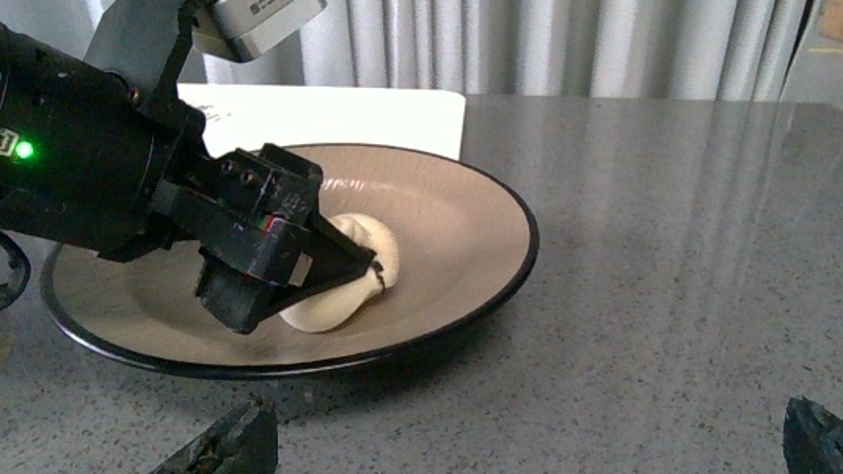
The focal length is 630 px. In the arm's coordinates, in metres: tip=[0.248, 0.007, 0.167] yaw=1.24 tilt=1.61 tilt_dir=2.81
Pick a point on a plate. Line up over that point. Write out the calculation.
Plate: pixel (468, 237)
Where the gripper would land: below the picture
Error right in the picture ~ -0.009 m
Error up in the picture ~ 0.218 m
Picture right, in the arm's axes = (cos(yaw), sin(yaw)) = (cos(1.24), sin(1.24)) = (0.325, 0.946)
Picture up, in the arm's axes = (-sin(yaw), cos(yaw)) = (-0.946, 0.325)
Move = error right * picture right + error up * picture up = -0.009 * (0.325, 0.946) + 0.218 * (-0.946, 0.325) = (-0.209, 0.062) m
Target = tip + move = (0.248, 0.007) + (-0.209, 0.062) = (0.039, 0.069) m
Length of the move = sqrt((-0.209)**2 + 0.062**2) = 0.218 m
Already lined up (within 0.02 m)? 0.218 >= 0.02, so no
